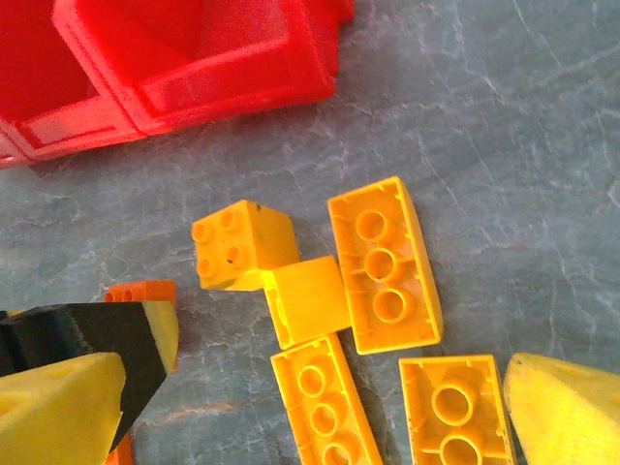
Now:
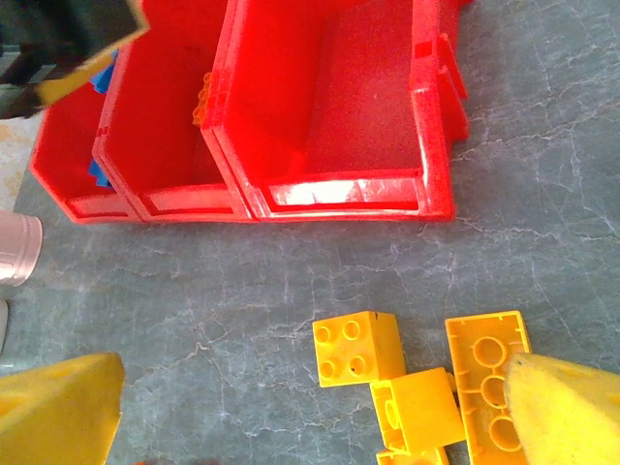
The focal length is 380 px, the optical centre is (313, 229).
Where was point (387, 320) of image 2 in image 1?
[274, 215]
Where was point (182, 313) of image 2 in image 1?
[84, 256]
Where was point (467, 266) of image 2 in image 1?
[358, 153]
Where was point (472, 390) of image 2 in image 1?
[357, 270]
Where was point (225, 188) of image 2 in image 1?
[99, 98]
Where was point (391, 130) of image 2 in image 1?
[280, 24]
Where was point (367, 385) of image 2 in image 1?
[263, 291]
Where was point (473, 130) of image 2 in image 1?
[359, 10]
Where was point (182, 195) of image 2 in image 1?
[62, 118]
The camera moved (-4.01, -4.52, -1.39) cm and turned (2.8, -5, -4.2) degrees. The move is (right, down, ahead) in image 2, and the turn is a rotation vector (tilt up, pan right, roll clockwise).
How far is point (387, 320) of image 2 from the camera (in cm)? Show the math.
Match in image 1: (274, 215)
Lens distortion: small
Corrected for the turn = (274, 215) rotated by (-2.8, 5, 4.2) degrees = (308, 232)
Parallax in y = 232 - 320 = -88 px
Pixels from centre = 232 - 229 = 3 px
Depth = (focal length * move down - pixels from centre * move ahead) / parallax = (380 * (-4.52) - 3 * (-1.39)) / (-88) = (-1717.6 - (-4.17)) / (-88) = -1713.43 / (-88) = 19.5 cm
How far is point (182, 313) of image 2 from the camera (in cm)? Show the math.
Match in image 1: (84, 256)
Lens distortion: small
Corrected for the turn = (84, 256) rotated by (-2.8, 5, 4.2) degrees = (124, 258)
Parallax in x = 124 - 182 = -58 px
Pixels from centre = 124 - 313 = -189 px
Depth = (focal length * move right - pixels from centre * move ahead) / parallax = (380 * (-4.01) - (-189) * (-1.39)) / (-58) = (-1523.8 - 262.71) / (-58) = -1786.51 / (-58) = 30.8 cm
